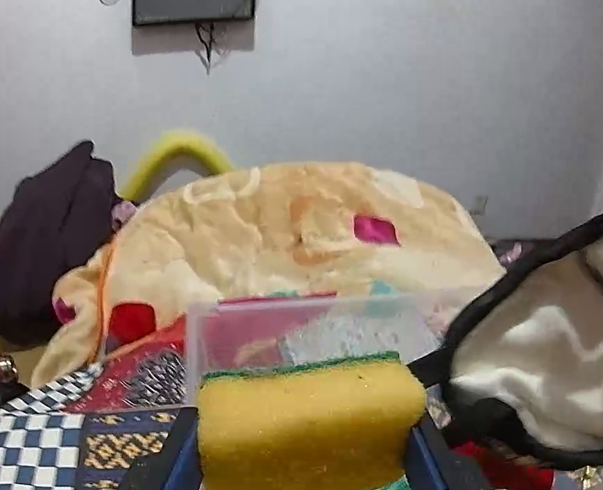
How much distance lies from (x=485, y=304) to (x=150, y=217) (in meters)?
0.724

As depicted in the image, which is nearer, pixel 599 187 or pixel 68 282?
pixel 68 282

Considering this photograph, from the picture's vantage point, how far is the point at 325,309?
25.7 centimetres

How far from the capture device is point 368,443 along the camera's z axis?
10.2 cm

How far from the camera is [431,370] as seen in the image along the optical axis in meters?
0.144

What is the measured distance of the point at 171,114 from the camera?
1.401m

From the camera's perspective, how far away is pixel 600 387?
0.115 meters

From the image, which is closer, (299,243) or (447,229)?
(299,243)

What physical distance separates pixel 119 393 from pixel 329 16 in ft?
4.653

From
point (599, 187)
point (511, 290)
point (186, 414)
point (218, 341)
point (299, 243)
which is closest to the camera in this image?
point (186, 414)

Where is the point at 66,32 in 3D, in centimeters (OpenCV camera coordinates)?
(-79.3, -76.2, 117.4)

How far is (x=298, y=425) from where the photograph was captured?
0.101 meters

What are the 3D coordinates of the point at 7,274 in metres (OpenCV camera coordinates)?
(-0.529, 0.033, 0.638)

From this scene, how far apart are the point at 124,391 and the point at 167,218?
47.2cm

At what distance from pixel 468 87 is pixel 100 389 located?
5.596 ft

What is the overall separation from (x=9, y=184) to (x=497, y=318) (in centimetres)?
169.4

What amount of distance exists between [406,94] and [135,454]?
1.587m

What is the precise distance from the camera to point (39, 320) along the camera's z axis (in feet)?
2.124

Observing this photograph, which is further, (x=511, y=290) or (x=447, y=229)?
(x=447, y=229)

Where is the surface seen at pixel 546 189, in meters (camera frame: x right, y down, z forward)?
(1.227, -0.319, 1.898)

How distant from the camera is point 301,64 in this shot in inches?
56.01

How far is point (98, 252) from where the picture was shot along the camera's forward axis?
27.24 inches

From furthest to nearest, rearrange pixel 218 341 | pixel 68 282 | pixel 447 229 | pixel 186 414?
pixel 447 229 → pixel 68 282 → pixel 218 341 → pixel 186 414
